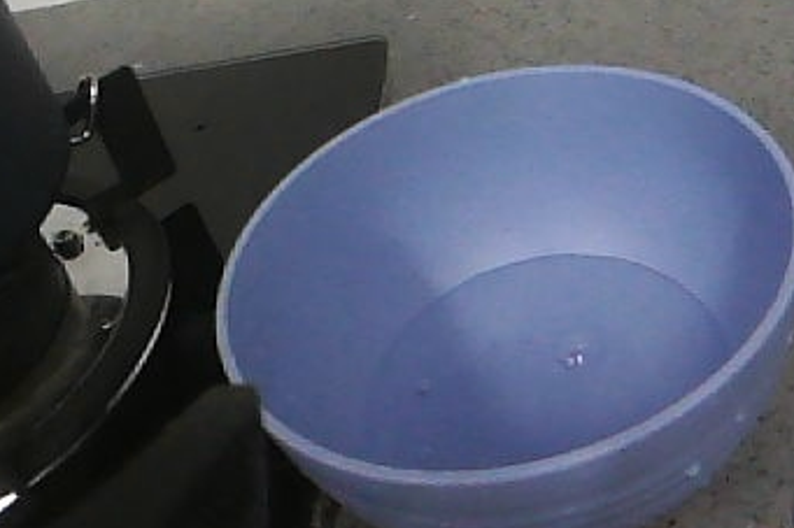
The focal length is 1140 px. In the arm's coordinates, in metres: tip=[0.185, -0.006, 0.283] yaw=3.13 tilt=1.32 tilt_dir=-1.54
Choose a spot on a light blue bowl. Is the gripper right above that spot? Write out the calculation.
Light blue bowl: pixel (504, 317)
Going straight down, the gripper lands: below the image
Error right in the image ≈ -0.041 m
Error up in the image ≈ 0.182 m
Image right, in the arm's axes = (cos(yaw), sin(yaw)) = (cos(3.13), sin(3.13)) = (-1.000, 0.012)
Image up, in the arm's axes = (-sin(yaw), cos(yaw)) = (-0.012, -1.000)
Move = error right × image right + error up × image up = -0.041 × (-1.000, 0.012) + 0.182 × (-0.012, -1.000) = (0.039, -0.182) m
Goal = tip + move = (0.185, -0.006) + (0.039, -0.182) = (0.224, -0.188) m
Length of the move = √(0.039² + (-0.182)²) = 0.186 m
Lined up (within 0.02 m)? 0.186 ≥ 0.02, so no
